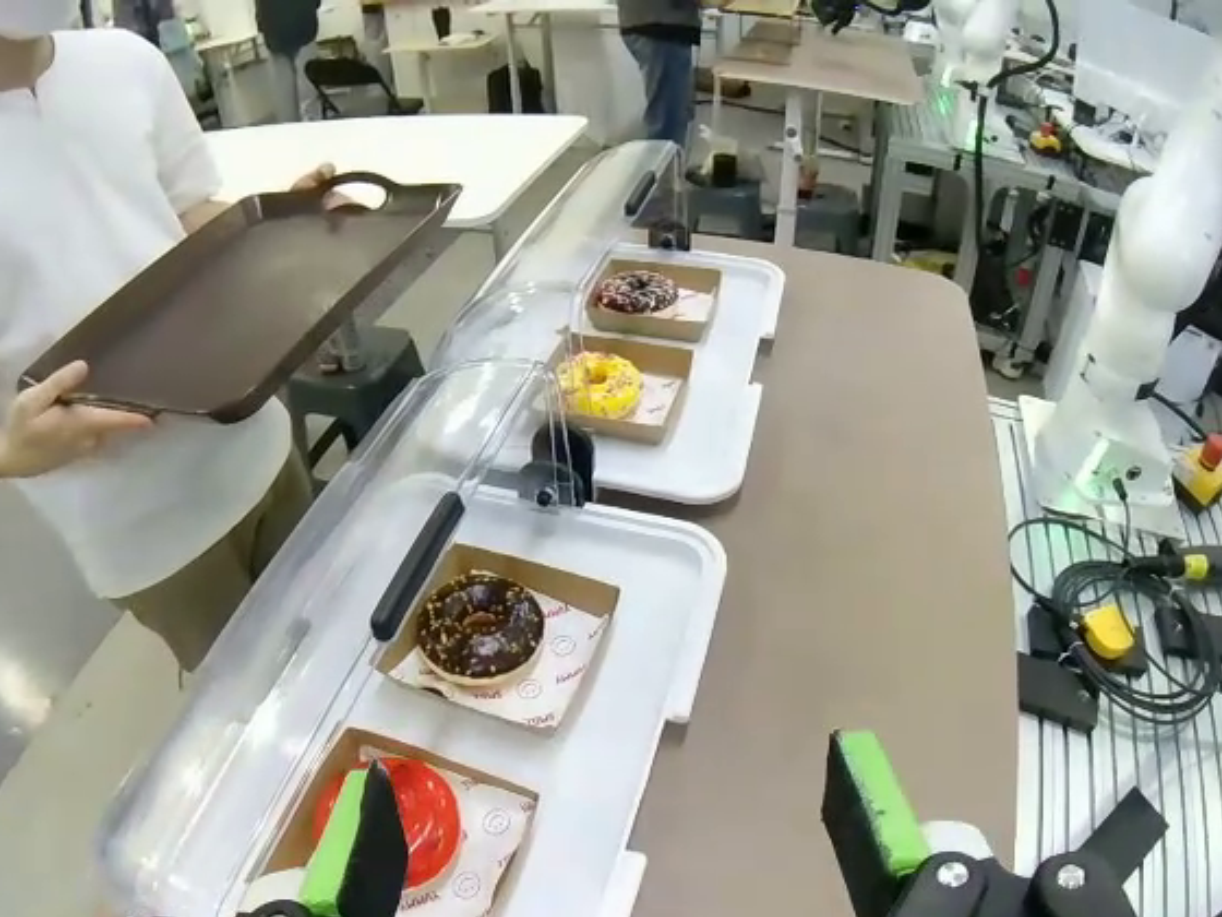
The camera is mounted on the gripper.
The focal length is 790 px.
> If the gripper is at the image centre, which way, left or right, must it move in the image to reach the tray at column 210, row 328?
left
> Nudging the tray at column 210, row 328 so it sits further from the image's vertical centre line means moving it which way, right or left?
left
